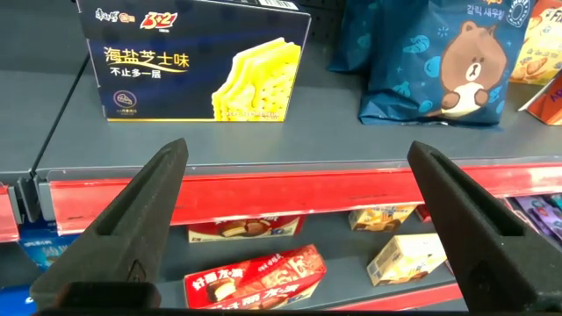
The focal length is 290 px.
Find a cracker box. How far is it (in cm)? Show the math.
Pixel: (194, 61)
Opposite edges: (91, 61), (299, 61)
Size in the image = 299 - 91 = 208 px
Physical size ≈ 16.7 cm
Distance = focal length · physical size / size in the image = 290 · 16.7 / 208 = 23.3 cm
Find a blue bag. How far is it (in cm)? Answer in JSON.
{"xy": [439, 61], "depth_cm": 30.4}
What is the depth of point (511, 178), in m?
0.345
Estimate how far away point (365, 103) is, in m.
0.341
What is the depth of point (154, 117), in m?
0.257
